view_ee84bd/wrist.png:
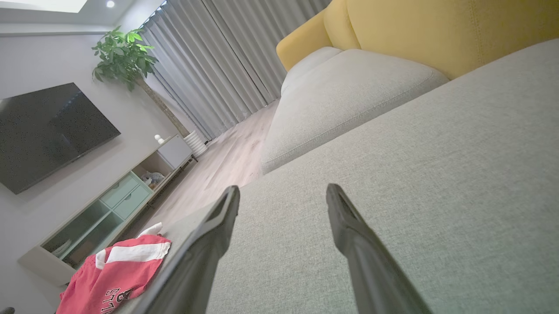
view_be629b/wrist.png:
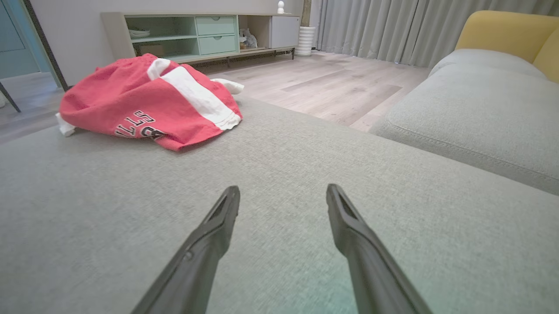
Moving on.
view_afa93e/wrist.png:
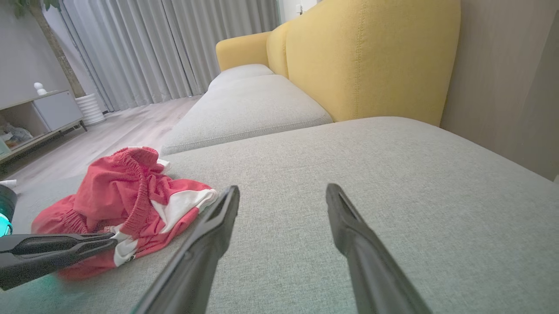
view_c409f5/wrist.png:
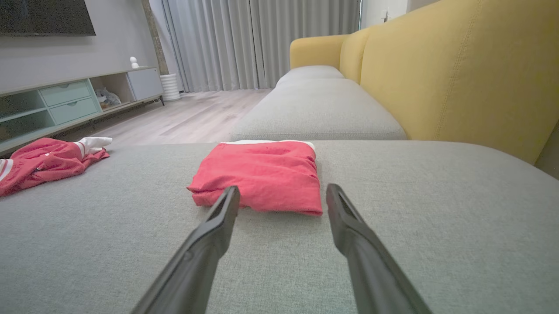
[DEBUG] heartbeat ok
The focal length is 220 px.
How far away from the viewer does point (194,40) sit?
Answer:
around 340 cm
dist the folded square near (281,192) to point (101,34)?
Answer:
around 331 cm
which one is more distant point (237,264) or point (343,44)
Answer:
point (343,44)
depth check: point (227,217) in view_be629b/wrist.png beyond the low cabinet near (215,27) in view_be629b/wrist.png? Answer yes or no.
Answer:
no
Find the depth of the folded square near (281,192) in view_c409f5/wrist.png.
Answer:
around 23 cm
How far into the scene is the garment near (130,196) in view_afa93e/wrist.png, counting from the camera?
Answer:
around 22 cm
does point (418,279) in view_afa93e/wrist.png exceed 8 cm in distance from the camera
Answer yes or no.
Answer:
yes
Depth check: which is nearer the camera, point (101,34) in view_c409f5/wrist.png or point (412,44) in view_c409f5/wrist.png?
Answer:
point (412,44) in view_c409f5/wrist.png
